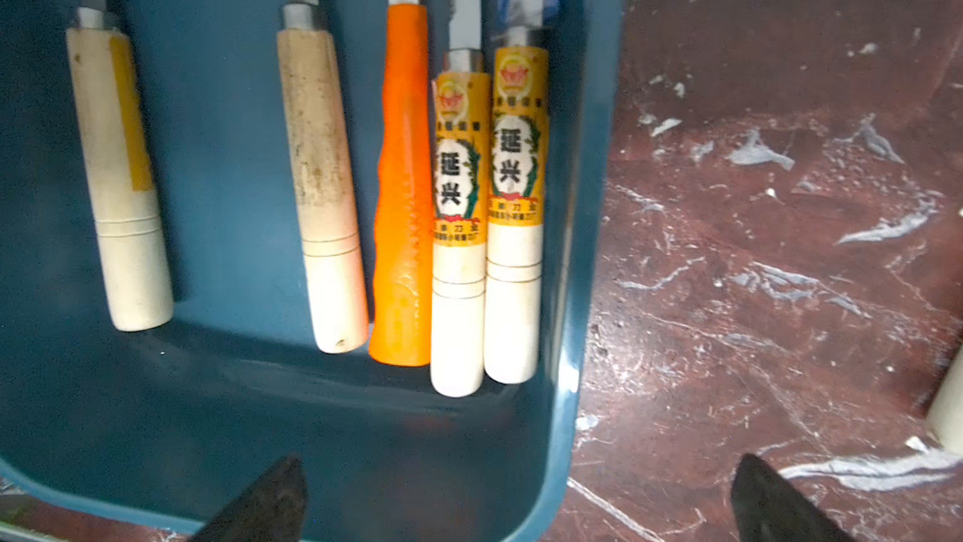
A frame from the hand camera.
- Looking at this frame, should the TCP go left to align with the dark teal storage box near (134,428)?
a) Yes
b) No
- a
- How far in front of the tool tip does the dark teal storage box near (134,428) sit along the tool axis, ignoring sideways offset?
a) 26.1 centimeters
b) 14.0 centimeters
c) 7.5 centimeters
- c
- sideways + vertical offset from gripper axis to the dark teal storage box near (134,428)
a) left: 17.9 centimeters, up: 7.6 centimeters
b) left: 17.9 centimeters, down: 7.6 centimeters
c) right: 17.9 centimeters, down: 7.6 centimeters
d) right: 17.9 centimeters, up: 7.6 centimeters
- b
